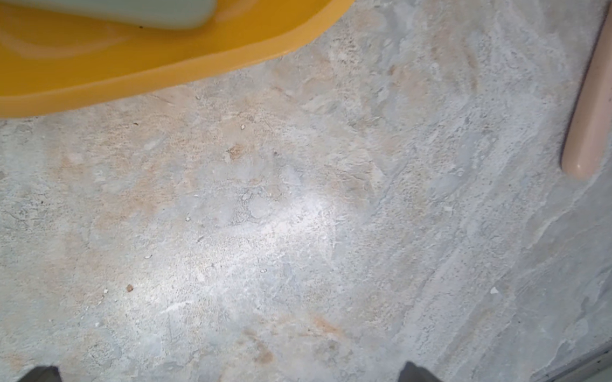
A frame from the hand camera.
Q: Relative to point [329, 169], how far back does point [495, 174] sit, in millimetres?
A: 50
Q: point [133, 193] or point [371, 134] nearer to camera
A: point [133, 193]
Q: I need to know: is point [480, 183] nearer the camera than point [36, 33] is? True or false?
A: False
Q: depth from camera for point [556, 364]
Measure in millimetres.
A: 347
Q: Next, the distance between point [371, 134] and point [133, 193]. Measure in millimetres.
A: 130
